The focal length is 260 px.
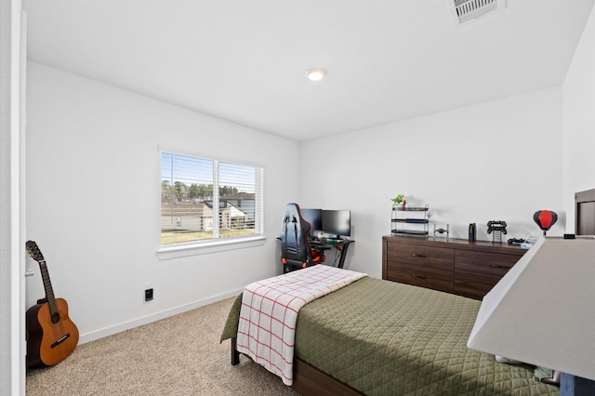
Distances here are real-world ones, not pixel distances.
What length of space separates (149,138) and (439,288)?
3.61 m

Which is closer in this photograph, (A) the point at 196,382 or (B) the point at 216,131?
(A) the point at 196,382

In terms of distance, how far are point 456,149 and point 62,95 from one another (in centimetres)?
415

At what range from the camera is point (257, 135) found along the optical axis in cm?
415

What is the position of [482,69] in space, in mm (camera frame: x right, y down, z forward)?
(1600, -1111, 2277)

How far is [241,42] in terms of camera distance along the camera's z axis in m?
1.92

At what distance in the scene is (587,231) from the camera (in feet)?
5.41

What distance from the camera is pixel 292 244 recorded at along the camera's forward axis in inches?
139

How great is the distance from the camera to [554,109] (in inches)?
104

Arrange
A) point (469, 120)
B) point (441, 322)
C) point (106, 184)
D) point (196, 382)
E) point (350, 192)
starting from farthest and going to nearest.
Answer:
1. point (350, 192)
2. point (469, 120)
3. point (106, 184)
4. point (196, 382)
5. point (441, 322)

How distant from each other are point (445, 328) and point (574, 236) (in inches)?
42.1

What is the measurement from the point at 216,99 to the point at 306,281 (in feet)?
7.15

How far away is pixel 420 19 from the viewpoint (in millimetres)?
1673

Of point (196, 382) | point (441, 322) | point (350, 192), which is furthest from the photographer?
point (350, 192)

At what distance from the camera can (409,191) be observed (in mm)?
3600

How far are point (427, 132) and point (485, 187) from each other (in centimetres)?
97

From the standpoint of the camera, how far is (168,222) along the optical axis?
317 centimetres

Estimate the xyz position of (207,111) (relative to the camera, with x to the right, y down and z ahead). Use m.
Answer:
(-1.13, -1.09, 3.31)

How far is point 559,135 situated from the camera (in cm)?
262

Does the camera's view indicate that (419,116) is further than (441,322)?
Yes

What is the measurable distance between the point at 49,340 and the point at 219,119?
9.25ft

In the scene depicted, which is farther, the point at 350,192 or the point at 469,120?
the point at 350,192

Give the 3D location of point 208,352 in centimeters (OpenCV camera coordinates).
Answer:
(-78, 137, 233)
